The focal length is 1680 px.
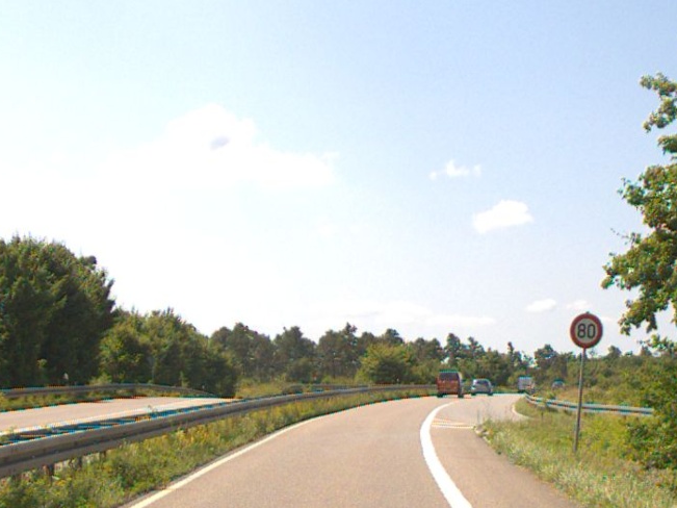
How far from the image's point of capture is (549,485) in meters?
24.3

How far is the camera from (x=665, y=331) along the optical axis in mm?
23169

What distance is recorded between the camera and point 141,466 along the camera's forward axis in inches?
889

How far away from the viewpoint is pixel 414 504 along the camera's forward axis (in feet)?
65.5

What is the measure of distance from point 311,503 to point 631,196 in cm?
679

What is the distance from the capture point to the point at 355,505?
1954 cm

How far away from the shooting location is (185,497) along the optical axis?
20.5 m

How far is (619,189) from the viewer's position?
938 inches

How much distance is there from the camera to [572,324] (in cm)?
2994

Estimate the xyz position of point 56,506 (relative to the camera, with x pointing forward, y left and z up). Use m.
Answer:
(16.77, 2.83, -2.41)

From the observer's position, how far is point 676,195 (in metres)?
22.8

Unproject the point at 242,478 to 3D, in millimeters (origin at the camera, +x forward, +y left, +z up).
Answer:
(24174, 1379, -3094)

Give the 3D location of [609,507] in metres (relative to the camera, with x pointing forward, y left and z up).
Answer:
(19.08, -3.11, -2.77)
